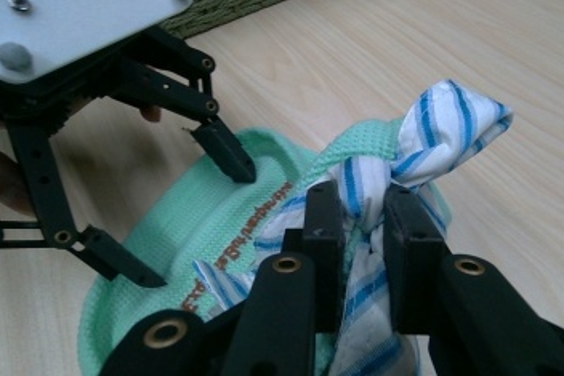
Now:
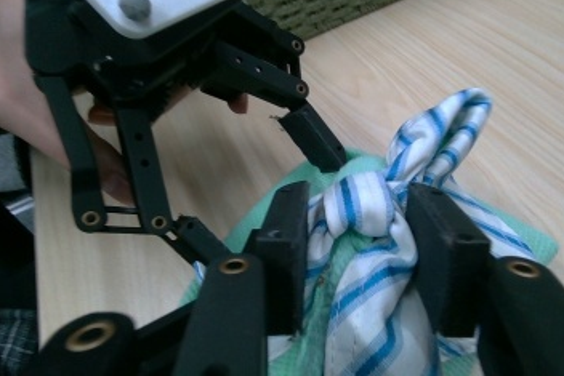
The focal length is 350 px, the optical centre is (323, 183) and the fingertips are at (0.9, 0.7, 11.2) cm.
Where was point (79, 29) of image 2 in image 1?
out of view
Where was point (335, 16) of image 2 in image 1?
[253, 0]
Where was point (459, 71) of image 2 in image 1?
[369, 56]
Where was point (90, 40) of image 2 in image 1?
out of view
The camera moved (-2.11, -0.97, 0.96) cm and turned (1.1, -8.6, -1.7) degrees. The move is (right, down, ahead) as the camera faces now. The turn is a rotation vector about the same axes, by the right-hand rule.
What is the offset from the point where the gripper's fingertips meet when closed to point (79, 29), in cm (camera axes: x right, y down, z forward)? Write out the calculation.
In image 1: out of view, so can't triangulate
Depth by eye ≈ 12.1 cm
Right of the camera = (x - centre x) × depth / focal length = (79 - 323) × 12.1 / 350 = -8.4 cm
Down from the camera = (y - centre y) × depth / focal length = (29 - 183) × 12.1 / 350 = -5.3 cm
From the fingertips = (right, down, depth) - fingertips = (-8.4, -5.3, 12.1) - (0.9, 0.7, 11.2) = (-9.3, -6.0, 0.9) cm
Between the fingers? no
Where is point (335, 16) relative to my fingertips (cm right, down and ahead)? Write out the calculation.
In image 1: (253, 0)
Lens distortion: small
Without the rotation = (253, 0) rotated by (-1.1, 8.6, 1.7) degrees = (312, 10)
Parallax in x = 312 - 335 = -23 px
Pixels from centre = 312 - 323 = -11 px
Depth = (focal length × move right - pixels from centre × move ahead) / parallax = (350 × (-2.11) - (-11) × 0.96) / (-23) = (-738.5 - (-10.56)) / (-23) = -727.94 / (-23) = 31.6 cm
Right of the camera = (x - centre x) × depth / focal length = (335 - 323) × 31.6 / 350 = 1.1 cm
Down from the camera = (y - centre y) × depth / focal length = (16 - 183) × 31.6 / 350 = -15.1 cm
From the fingertips = (right, down, depth) - fingertips = (1.1, -15.1, 31.6) - (0.9, 0.7, 11.2) = (0.2, -15.8, 20.4) cm
Between the fingers? no
